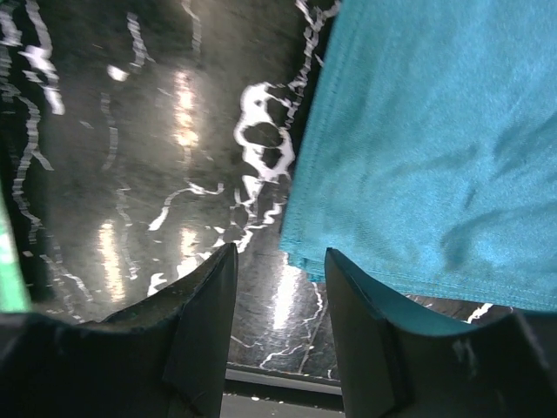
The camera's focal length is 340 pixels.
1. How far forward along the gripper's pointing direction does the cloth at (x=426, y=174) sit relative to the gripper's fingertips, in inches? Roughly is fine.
Roughly 1 inch.
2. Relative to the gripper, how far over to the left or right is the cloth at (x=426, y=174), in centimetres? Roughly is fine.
Right: 6 centimetres.
